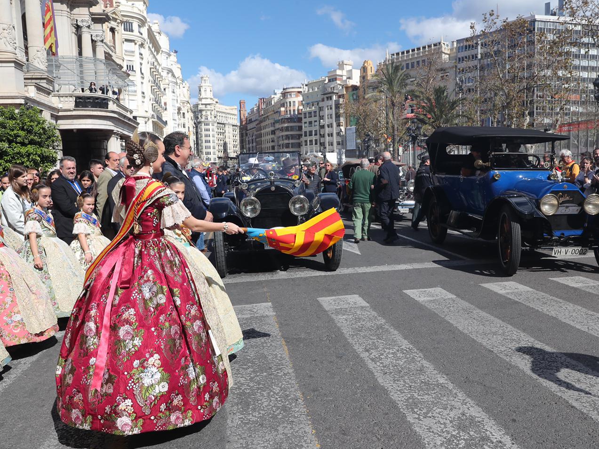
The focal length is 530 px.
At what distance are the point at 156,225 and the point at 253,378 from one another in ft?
5.04

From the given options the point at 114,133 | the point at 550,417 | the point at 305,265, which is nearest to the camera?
the point at 550,417

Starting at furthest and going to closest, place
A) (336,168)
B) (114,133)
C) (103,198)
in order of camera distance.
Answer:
(114,133), (336,168), (103,198)

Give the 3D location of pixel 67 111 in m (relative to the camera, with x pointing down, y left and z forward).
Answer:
(-6.45, 13.27, 31.16)

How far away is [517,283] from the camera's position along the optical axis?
23.7ft

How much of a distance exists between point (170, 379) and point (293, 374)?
4.46 feet

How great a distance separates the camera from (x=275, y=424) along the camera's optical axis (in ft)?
11.2

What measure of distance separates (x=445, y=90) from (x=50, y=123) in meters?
31.5

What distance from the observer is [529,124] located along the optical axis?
84.7 ft

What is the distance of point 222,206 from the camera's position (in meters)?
8.91

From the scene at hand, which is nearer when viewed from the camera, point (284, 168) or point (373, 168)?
point (373, 168)

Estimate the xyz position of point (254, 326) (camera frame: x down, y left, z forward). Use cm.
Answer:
(109, 47, 563)

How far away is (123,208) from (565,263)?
7444 millimetres

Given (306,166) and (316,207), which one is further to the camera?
(306,166)

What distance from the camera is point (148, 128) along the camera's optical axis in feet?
236

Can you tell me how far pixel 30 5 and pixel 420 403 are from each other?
33082 millimetres

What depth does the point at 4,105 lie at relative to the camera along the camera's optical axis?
21893 millimetres

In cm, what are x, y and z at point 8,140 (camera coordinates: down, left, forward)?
(-255, 887, 1668)

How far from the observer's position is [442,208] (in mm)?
10629

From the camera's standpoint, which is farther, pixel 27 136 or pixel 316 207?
pixel 27 136

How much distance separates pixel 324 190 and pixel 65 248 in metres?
10.9

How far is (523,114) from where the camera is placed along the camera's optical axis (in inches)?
1047

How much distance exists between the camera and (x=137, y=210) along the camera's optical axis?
11.0ft
